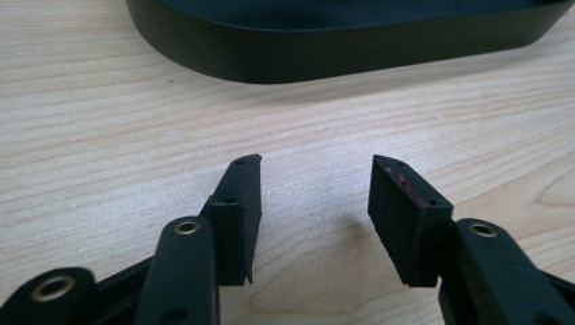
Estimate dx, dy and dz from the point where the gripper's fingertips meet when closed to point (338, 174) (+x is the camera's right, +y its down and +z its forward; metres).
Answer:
(0.012, -0.003, 0.010)

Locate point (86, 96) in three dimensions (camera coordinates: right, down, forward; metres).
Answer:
(-0.089, -0.029, 0.128)

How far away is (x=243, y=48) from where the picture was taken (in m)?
0.126

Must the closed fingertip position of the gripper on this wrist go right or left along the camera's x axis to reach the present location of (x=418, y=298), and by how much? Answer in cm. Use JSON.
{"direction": "right", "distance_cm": 3.5}

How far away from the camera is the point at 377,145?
13.3 cm

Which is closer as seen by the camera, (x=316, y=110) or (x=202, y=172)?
(x=202, y=172)

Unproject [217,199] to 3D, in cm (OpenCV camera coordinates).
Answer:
(-1.7, 0.9, 7.1)

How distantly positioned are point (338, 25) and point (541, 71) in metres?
0.127

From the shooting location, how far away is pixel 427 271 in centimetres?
7.2

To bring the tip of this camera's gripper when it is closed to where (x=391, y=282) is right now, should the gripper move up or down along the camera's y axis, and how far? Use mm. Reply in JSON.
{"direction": "down", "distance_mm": 34}

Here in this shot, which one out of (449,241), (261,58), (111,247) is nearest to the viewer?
(449,241)

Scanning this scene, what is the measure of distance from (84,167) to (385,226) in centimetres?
11.0

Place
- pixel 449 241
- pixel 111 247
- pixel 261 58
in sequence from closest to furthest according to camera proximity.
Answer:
1. pixel 449 241
2. pixel 111 247
3. pixel 261 58

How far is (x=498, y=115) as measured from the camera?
0.153 meters

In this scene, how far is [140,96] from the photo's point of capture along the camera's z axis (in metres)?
0.132

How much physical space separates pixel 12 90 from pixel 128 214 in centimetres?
8.2

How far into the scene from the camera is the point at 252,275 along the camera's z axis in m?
0.098

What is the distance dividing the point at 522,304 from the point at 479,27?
0.519ft

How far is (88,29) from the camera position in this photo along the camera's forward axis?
15.1 cm

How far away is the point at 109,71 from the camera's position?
138 millimetres

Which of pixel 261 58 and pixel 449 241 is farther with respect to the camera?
pixel 261 58

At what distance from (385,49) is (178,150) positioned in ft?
0.362

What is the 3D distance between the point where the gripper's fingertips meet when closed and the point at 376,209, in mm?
27

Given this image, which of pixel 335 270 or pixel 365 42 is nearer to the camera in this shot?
pixel 335 270

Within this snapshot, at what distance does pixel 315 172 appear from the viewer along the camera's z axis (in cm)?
12.2

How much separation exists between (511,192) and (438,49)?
84 millimetres

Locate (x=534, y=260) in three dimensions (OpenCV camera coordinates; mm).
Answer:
(96, 38, 113)
